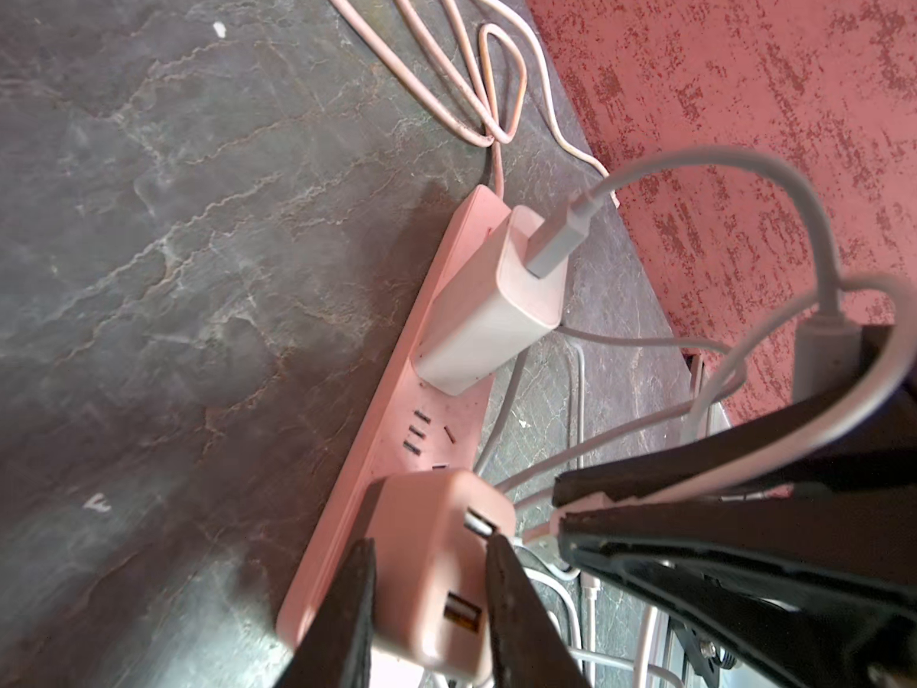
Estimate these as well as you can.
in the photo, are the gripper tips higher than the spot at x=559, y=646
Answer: Yes
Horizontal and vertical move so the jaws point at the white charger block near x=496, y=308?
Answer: Right by 0.9 inches and up by 1.3 inches
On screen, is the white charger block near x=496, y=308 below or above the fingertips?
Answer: Above
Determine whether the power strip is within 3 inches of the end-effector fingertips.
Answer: Yes
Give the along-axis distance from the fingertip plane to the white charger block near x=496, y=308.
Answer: 2.4 inches
